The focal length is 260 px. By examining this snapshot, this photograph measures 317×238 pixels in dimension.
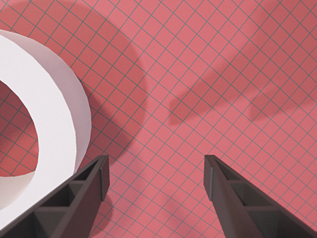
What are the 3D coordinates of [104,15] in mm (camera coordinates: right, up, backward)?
(-33, 63, -156)

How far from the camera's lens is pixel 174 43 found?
16.4cm

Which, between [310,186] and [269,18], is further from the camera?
[310,186]

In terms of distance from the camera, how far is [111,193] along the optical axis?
0.595ft

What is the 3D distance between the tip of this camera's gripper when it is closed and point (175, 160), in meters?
0.060

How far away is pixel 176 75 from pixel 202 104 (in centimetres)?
2.7

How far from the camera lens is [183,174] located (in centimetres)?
18.4

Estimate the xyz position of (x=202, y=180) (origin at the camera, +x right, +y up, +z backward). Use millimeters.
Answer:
(32, -45, -186)

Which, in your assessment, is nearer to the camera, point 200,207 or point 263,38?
point 263,38

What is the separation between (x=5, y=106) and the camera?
16.1 cm

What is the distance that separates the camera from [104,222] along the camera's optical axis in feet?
0.609

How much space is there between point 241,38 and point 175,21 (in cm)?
4.4

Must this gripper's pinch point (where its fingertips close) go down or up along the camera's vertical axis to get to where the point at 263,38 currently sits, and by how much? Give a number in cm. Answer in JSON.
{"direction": "up", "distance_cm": 7.7}

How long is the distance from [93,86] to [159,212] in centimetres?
10.1

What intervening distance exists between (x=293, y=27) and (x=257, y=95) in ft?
0.162

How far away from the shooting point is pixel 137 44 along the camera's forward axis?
0.162 m

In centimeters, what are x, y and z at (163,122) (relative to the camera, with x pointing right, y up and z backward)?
(0.3, -0.2, -17.4)

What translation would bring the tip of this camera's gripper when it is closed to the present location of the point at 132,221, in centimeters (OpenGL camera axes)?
(-1.8, -5.1, -6.5)

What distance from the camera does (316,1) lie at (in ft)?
0.549

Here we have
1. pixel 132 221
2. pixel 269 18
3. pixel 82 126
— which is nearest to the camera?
pixel 82 126

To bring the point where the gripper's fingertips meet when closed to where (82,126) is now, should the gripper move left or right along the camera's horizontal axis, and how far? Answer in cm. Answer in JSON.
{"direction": "left", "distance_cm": 4.0}

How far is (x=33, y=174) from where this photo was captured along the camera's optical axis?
16.4cm

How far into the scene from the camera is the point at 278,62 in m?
0.173

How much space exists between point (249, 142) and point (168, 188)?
6.6cm

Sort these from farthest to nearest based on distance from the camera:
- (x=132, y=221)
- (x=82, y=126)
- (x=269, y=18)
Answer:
(x=132, y=221) → (x=269, y=18) → (x=82, y=126)

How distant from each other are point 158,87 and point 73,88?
5.5 centimetres
